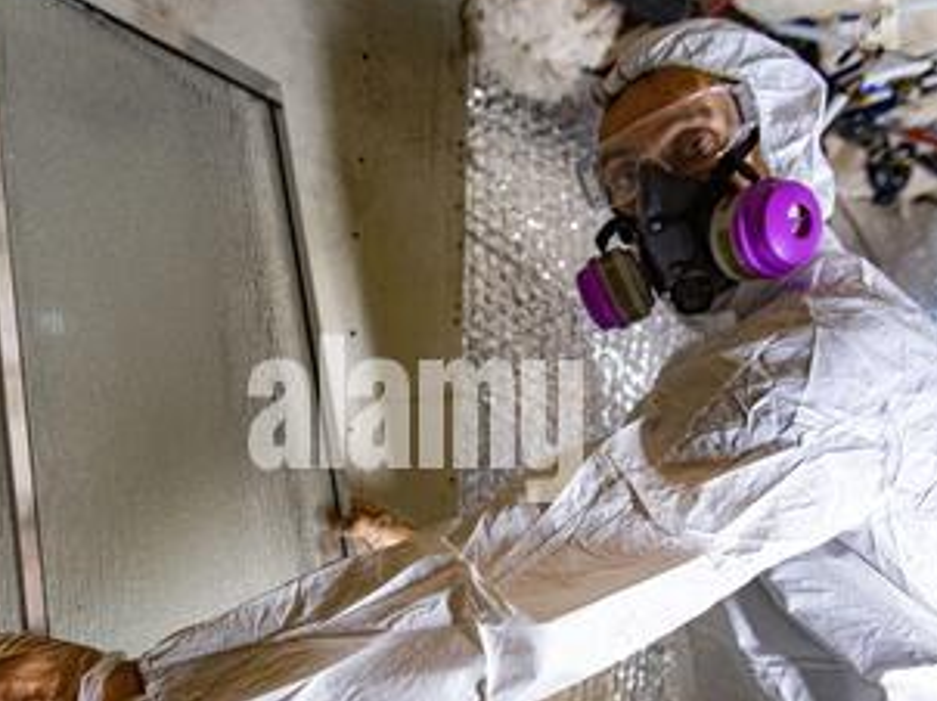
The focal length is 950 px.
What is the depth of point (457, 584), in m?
0.42
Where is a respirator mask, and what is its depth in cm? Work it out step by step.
Pixel: (690, 212)
Edge pixels: (581, 299), (758, 144)
Size in pixels = sqrt((758 - 581)^2 + (299 - 144)^2) = 235 px
Real size ≈ 16.0 cm
Distance = focal length * real size / size in pixels = 950 * 16.0 / 235 = 64.7 cm
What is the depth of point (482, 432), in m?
0.88
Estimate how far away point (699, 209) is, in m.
0.63
